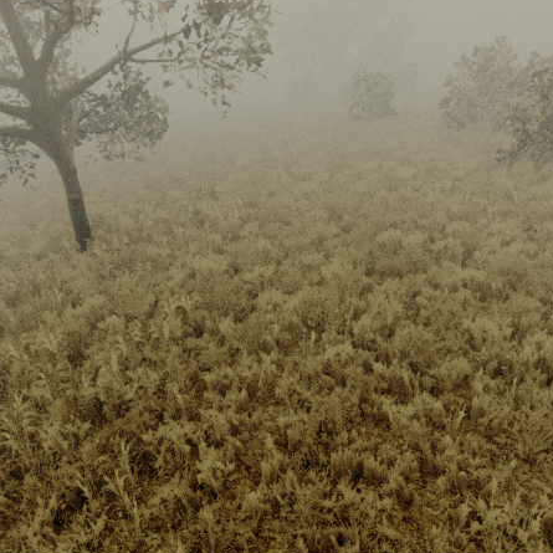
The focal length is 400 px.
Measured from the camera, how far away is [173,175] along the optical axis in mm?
17141

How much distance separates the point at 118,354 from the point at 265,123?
93.1 feet

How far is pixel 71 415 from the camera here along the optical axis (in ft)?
14.6

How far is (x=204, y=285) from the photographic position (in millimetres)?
7720

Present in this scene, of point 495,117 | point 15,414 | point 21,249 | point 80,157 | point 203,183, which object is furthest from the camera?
point 80,157

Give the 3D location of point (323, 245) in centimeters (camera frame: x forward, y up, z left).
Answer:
(893, 70, -102)

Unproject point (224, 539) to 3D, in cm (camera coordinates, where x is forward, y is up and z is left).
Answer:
(346, -228, 46)

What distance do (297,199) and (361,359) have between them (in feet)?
24.2

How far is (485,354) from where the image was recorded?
204 inches

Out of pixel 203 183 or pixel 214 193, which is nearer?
pixel 214 193

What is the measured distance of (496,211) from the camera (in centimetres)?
908

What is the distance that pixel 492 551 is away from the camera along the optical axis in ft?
10.4

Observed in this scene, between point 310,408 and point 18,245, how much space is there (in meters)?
9.57

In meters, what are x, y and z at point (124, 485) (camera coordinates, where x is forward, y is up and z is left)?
(3.78, -2.00, 1.46)

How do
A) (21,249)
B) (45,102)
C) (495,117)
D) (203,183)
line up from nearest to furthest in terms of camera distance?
1. (45,102)
2. (21,249)
3. (203,183)
4. (495,117)

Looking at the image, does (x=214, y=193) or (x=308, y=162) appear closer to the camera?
(x=214, y=193)

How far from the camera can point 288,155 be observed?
1695 cm

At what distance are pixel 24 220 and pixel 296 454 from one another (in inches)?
551

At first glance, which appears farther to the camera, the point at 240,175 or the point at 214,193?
the point at 240,175

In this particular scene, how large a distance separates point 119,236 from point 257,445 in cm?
703

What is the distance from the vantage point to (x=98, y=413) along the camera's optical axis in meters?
5.18

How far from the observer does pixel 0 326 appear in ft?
24.7

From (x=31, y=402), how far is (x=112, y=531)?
2.27 metres
